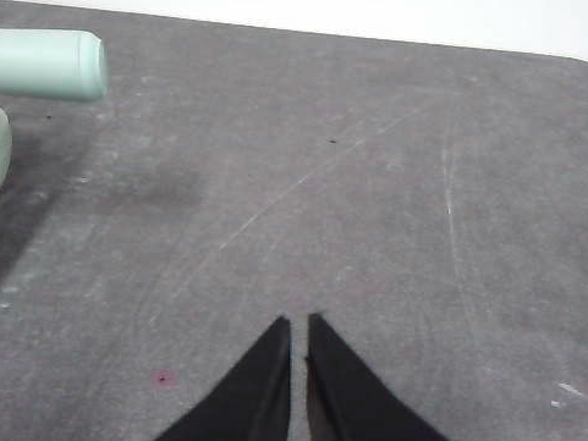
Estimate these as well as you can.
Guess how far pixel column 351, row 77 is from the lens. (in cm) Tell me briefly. Close to 57.8cm.
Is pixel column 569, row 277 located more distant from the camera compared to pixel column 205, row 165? No
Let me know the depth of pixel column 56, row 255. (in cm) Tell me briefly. Around 30.6cm.
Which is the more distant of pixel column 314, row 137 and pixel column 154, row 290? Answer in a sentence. Pixel column 314, row 137, it's more distant.
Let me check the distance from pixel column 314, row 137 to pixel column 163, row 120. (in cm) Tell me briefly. Roughly 12.5cm.
